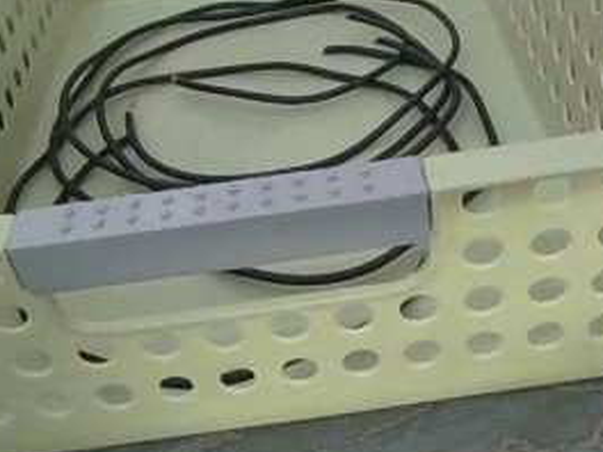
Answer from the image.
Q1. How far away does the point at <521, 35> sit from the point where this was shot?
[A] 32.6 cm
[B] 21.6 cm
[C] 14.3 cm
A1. [A] 32.6 cm

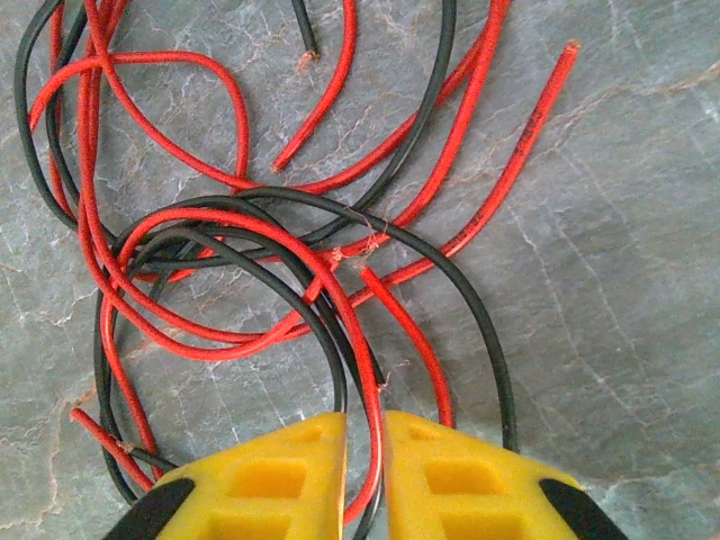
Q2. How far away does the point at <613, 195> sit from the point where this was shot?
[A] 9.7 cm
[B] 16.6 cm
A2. [A] 9.7 cm

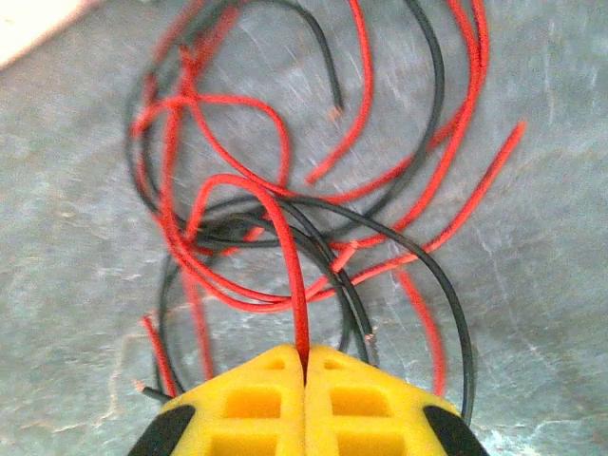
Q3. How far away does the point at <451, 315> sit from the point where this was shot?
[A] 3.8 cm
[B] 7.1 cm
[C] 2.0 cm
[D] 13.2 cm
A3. [D] 13.2 cm

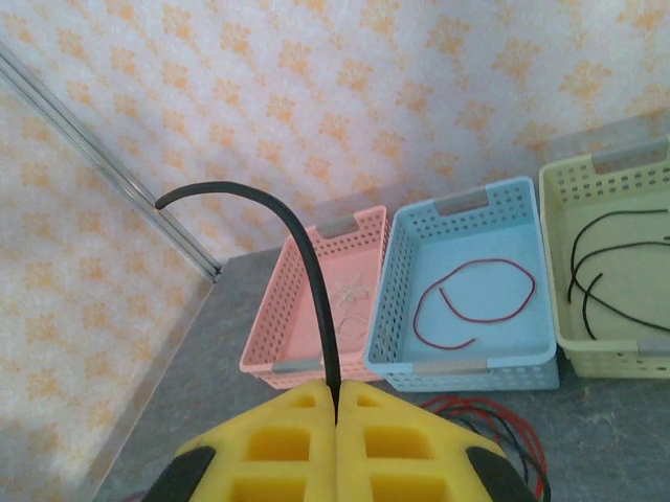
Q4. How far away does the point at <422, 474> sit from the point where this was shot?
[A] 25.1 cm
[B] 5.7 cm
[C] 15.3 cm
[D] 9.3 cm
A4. [B] 5.7 cm

